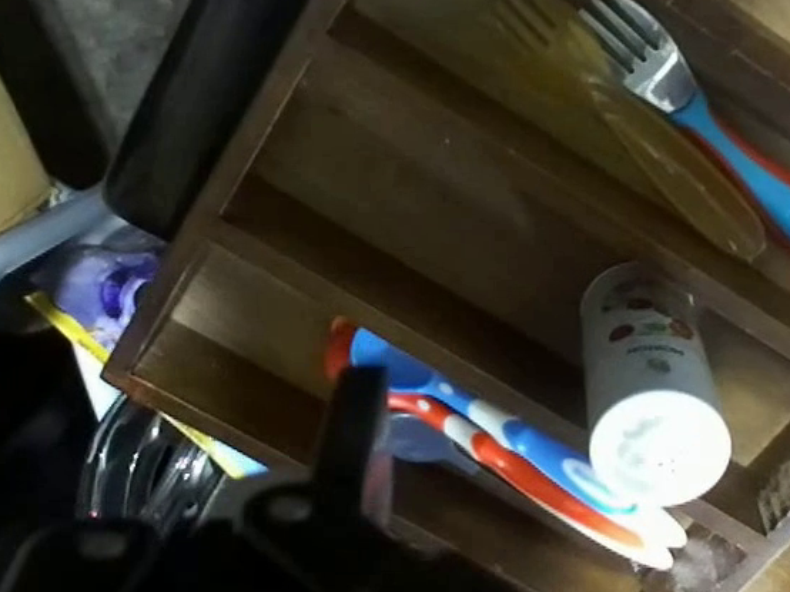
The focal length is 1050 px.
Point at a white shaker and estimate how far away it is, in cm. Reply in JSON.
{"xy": [659, 451], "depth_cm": 30.6}
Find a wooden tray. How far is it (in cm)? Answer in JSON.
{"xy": [418, 204], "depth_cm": 37.2}
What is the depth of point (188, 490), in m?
0.806
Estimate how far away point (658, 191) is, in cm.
36.5
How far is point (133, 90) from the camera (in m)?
1.097
